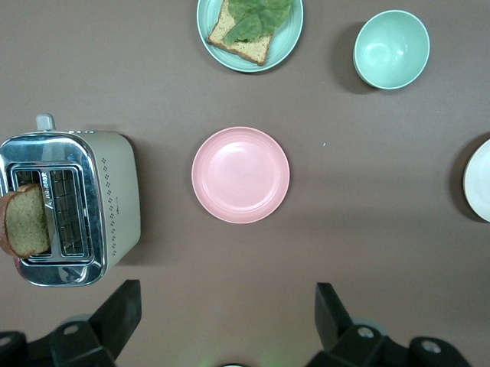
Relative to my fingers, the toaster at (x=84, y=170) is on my left.
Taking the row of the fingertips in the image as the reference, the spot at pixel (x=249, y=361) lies below it.
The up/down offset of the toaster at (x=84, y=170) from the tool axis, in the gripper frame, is 6.2 cm up.
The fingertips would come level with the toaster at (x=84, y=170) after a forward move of 28.8 cm.
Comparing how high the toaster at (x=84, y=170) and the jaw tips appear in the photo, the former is higher.
